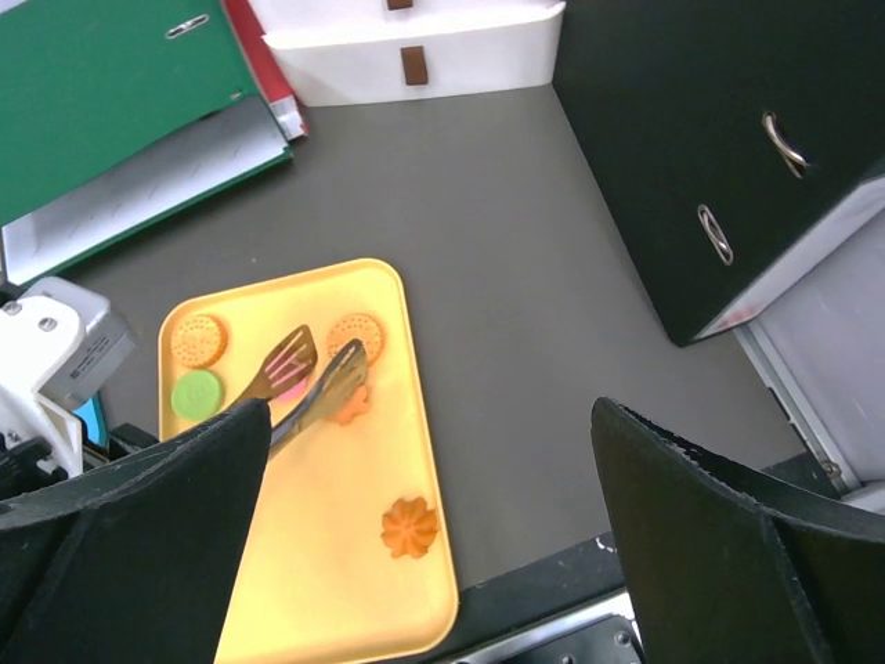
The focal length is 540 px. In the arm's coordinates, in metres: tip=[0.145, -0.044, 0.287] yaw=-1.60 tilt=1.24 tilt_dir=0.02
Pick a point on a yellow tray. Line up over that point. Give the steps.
Yellow tray: pixel (321, 591)
Where the gripper would land: (487, 496)
Error right in the image ≈ -0.125 m
Error up in the image ≈ -0.068 m
Image right, in the arm's axes = (cos(yaw), sin(yaw)) = (cos(-1.60), sin(-1.60)) = (-0.029, -1.000)
Image up, in the arm's axes = (-sin(yaw), cos(yaw)) = (1.000, -0.029)
Move = error right * image right + error up * image up = -0.125 * (-0.029, -1.000) + (-0.068) * (1.000, -0.029) = (-0.064, 0.127) m
Target = tip + move = (0.145, -0.044) + (-0.064, 0.127) = (0.081, 0.083) m
Length of the move = sqrt((-0.064)^2 + 0.127^2) = 0.142 m
Lined up to begin with (within 0.02 m)? 0.142 >= 0.02, so no
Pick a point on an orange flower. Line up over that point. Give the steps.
Orange flower: pixel (410, 524)
Where the gripper would land: (487, 496)
Error right in the image ≈ -0.056 m
Error up in the image ≈ -0.022 m
Image right, in the arm's axes = (cos(yaw), sin(yaw)) = (cos(-1.60), sin(-1.60)) = (-0.029, -1.000)
Image up, in the arm's axes = (-sin(yaw), cos(yaw)) = (1.000, -0.029)
Move = error right * image right + error up * image up = -0.056 * (-0.029, -1.000) + (-0.022) * (1.000, -0.029) = (-0.020, 0.057) m
Target = tip + move = (0.145, -0.044) + (-0.020, 0.057) = (0.125, 0.013) m
Length of the move = sqrt((-0.020)^2 + 0.057^2) = 0.060 m
Lined up to begin with (within 0.02 m)? 0.060 >= 0.02, so no
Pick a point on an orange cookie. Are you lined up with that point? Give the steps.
Orange cookie: pixel (198, 338)
Where the gripper would land: (487, 496)
Error right in the image ≈ -0.246 m
Error up in the image ≈ 0.132 m
Image right, in the arm's axes = (cos(yaw), sin(yaw)) = (cos(-1.60), sin(-1.60)) = (-0.029, -1.000)
Image up, in the arm's axes = (-sin(yaw), cos(yaw)) = (1.000, -0.029)
Move = error right * image right + error up * image up = -0.246 * (-0.029, -1.000) + 0.132 * (1.000, -0.029) = (0.139, 0.242) m
Target = tip + move = (0.145, -0.044) + (0.139, 0.242) = (0.284, 0.198) m
Length of the move = sqrt(0.139^2 + 0.242^2) = 0.279 m
Lined up (within 0.02 m)? 0.279 >= 0.02, so no
